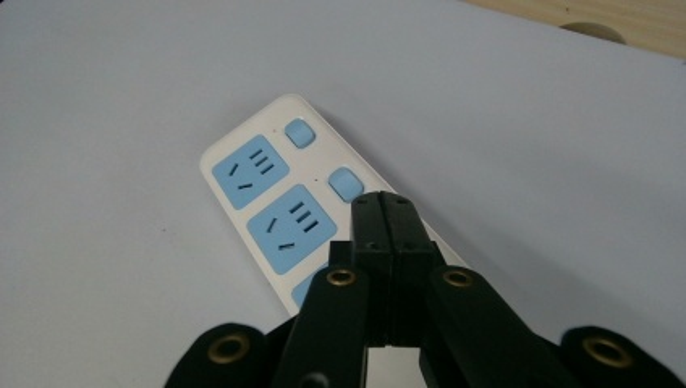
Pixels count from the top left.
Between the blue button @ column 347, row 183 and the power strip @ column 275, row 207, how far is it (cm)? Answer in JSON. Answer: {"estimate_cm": 3.7}
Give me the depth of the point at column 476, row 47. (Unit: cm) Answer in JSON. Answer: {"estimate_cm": 22.5}
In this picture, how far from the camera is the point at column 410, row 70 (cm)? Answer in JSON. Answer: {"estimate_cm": 22.8}
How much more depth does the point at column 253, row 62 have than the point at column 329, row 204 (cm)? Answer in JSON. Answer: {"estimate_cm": 9.9}
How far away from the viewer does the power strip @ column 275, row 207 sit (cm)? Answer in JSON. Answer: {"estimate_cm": 17.1}
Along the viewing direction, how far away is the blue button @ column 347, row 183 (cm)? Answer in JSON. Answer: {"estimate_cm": 16.8}
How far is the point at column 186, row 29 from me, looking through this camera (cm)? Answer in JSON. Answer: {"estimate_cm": 30.3}
